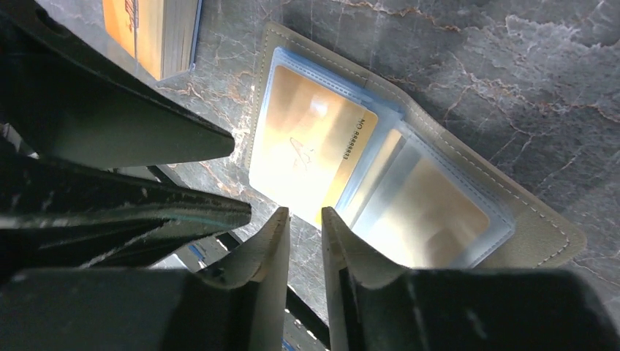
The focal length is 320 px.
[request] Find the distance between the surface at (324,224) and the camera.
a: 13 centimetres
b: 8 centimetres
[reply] a: 13 centimetres
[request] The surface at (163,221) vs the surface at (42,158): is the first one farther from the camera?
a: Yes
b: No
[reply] a: Yes
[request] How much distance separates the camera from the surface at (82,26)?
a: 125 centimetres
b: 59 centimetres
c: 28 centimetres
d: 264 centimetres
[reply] c: 28 centimetres
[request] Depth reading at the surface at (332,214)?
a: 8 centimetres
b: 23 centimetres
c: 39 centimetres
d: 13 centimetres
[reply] d: 13 centimetres
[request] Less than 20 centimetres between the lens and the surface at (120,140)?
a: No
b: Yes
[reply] b: Yes
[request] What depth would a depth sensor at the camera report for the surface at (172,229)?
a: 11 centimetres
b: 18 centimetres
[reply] a: 11 centimetres
